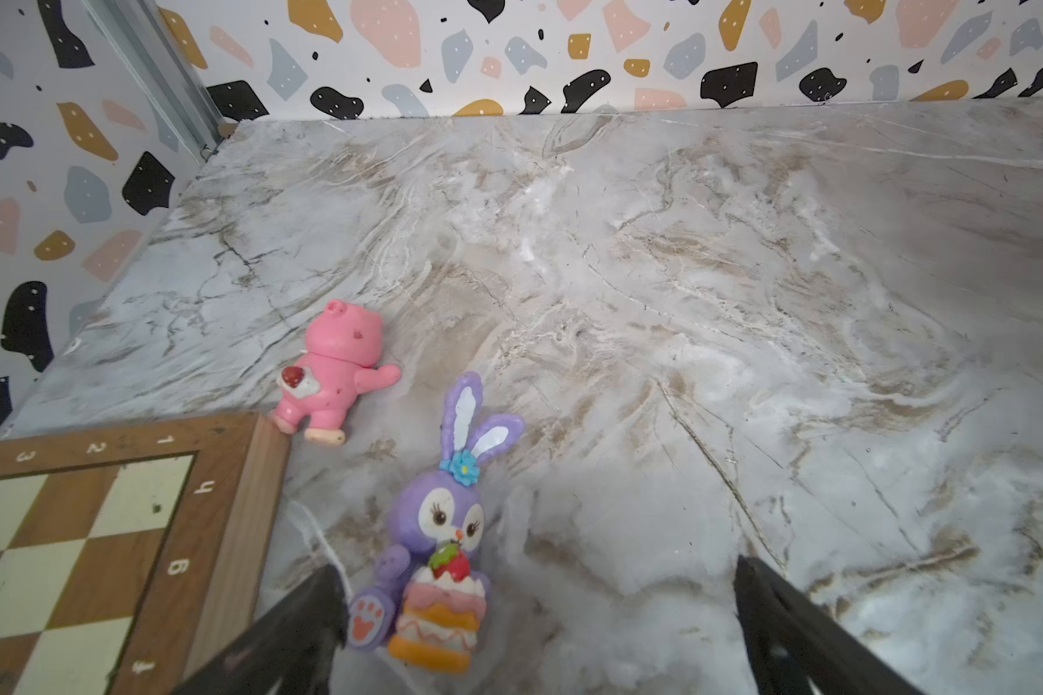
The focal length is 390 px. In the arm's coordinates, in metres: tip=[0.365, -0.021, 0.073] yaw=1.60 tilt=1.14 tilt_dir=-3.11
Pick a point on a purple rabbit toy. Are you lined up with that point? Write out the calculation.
Purple rabbit toy: at (419, 614)
Going straight down, the gripper lands at: (544, 622)
Error right in the image: about -0.038 m
Error up in the image: about -0.002 m
Image right, in the arm's axes = (cos(yaw), sin(yaw)) = (cos(1.60), sin(1.60)) = (-0.029, 1.000)
Image up, in the arm's axes = (-sin(yaw), cos(yaw)) = (-1.000, -0.029)
Move = error right * image right + error up * image up = -0.038 * (-0.029, 1.000) + (-0.002) * (-1.000, -0.029) = (0.003, -0.038) m
Target = tip + move = (0.365, -0.021) + (0.003, -0.038) = (0.368, -0.059) m
Length of the move = sqrt(0.003^2 + (-0.038)^2) = 0.038 m
Lined up (within 0.02 m)? 0.038 >= 0.02, so no
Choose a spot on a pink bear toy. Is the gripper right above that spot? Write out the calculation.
Pink bear toy: at (330, 377)
Going straight down, the gripper lands at: (544, 622)
Error right in the image: about -0.099 m
Error up in the image: about 0.089 m
Image right, in the arm's axes = (cos(yaw), sin(yaw)) = (cos(1.60), sin(1.60)) = (-0.029, 1.000)
Image up, in the arm's axes = (-sin(yaw), cos(yaw)) = (-1.000, -0.029)
Move = error right * image right + error up * image up = -0.099 * (-0.029, 1.000) + 0.089 * (-1.000, -0.029) = (-0.086, -0.102) m
Target = tip + move = (0.365, -0.021) + (-0.086, -0.102) = (0.279, -0.123) m
Length of the move = sqrt((-0.086)^2 + (-0.102)^2) = 0.133 m
Lined up (within 0.02 m)? 0.133 >= 0.02, so no
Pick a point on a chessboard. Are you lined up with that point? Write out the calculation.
Chessboard: at (132, 514)
Going straight down, the gripper lands at: (544, 622)
Error right in the image: about -0.150 m
Error up in the image: about 0.028 m
Image right, in the arm's axes = (cos(yaw), sin(yaw)) = (cos(1.60), sin(1.60)) = (-0.029, 1.000)
Image up, in the arm's axes = (-sin(yaw), cos(yaw)) = (-1.000, -0.029)
Move = error right * image right + error up * image up = -0.150 * (-0.029, 1.000) + 0.028 * (-1.000, -0.029) = (-0.024, -0.151) m
Target = tip + move = (0.365, -0.021) + (-0.024, -0.151) = (0.341, -0.172) m
Length of the move = sqrt((-0.024)^2 + (-0.151)^2) = 0.153 m
Lined up (within 0.02 m)? 0.153 >= 0.02, so no
